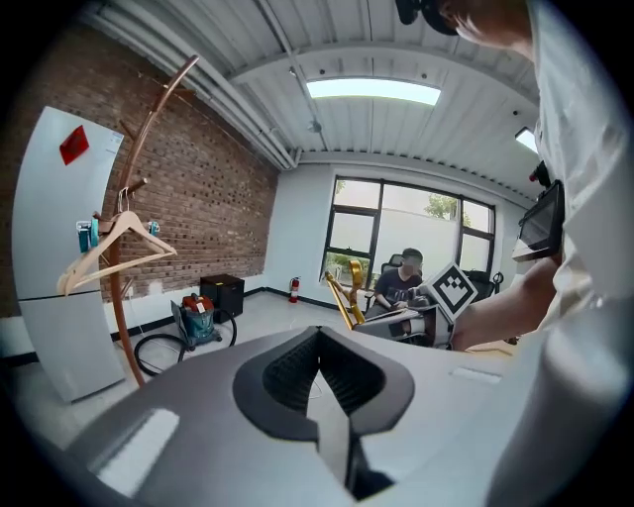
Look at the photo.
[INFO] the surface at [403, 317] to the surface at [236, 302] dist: 1.98 m
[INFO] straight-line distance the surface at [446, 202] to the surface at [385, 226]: 1.39 m
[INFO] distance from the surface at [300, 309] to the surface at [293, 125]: 3.00 m
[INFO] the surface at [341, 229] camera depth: 2.89 m
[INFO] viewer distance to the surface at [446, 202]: 2.33 m
